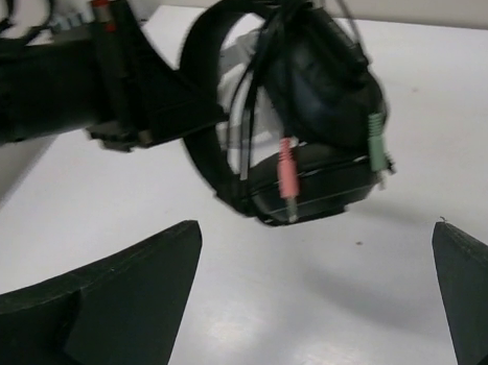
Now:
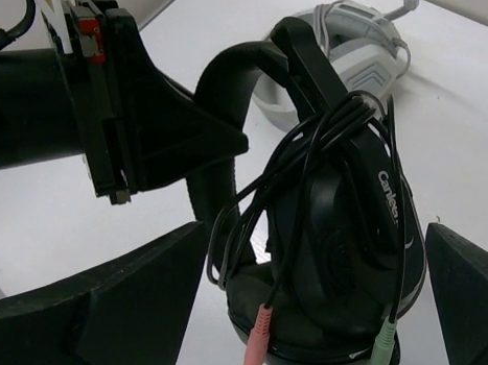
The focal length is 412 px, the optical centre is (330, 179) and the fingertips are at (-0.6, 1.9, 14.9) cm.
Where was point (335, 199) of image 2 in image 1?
[309, 50]
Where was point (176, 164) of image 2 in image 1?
[175, 123]
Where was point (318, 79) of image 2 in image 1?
out of view
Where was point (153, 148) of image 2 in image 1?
[157, 106]
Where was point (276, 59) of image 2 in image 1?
out of view
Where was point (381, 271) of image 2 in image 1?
[358, 90]
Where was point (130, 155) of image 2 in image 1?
[141, 110]
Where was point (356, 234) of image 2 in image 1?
[331, 72]
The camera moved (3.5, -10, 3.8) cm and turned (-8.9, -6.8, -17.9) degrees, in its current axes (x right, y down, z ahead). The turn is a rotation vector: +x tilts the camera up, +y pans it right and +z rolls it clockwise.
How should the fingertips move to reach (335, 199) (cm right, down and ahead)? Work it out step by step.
Match in image 1: (309, 50)
Lens distortion: small
With the camera's turn undone = (309, 50) rotated by (8.9, 6.8, 17.9) degrees = (412, -17)
Disparity in y = -17 - 199 = -216 px
Pixels from centre = -17 - 179 = -196 px
Depth = (focal length * move down - pixels from centre * move ahead) / disparity = (412 * (-10) - (-196) * 3.8) / (-216) = (-4120 - (-744.8)) / (-216) = -3375.2 / (-216) = 15.6 cm
Right of the camera = (x - centre x) * depth / focal length = (335 - 330) * 15.6 / 412 = 0.2 cm
Down from the camera = (y - centre y) * depth / focal length = (199 - 179) * 15.6 / 412 = 0.8 cm
Offset = (right, down, depth) - fingertips = (0.2, 0.8, 15.6) - (-0.6, 1.9, 14.9) = (0.8, -1.1, 0.7) cm
Would closing now pinch that exact spot? maybe
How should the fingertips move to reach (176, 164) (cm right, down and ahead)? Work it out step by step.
Match in image 1: (175, 123)
Lens distortion: small
With the camera's turn undone = (175, 123) rotated by (8.9, 6.8, 17.9) degrees = (257, 21)
Disparity in y = 21 - 164 = -143 px
Pixels from centre = 21 - 179 = -158 px
Depth = (focal length * move down - pixels from centre * move ahead) / disparity = (412 * (-10) - (-158) * 3.8) / (-143) = (-4120 - (-600.4)) / (-143) = -3519.6 / (-143) = 24.6 cm
Right of the camera = (x - centre x) * depth / focal length = (176 - 330) * 24.6 / 412 = -9.2 cm
Down from the camera = (y - centre y) * depth / focal length = (164 - 179) * 24.6 / 412 = -0.9 cm
Offset = (right, down, depth) - fingertips = (-9.2, -0.9, 24.6) - (-0.6, 1.9, 14.9) = (-8.6, -2.8, 9.7) cm
Would closing now pinch that exact spot? no
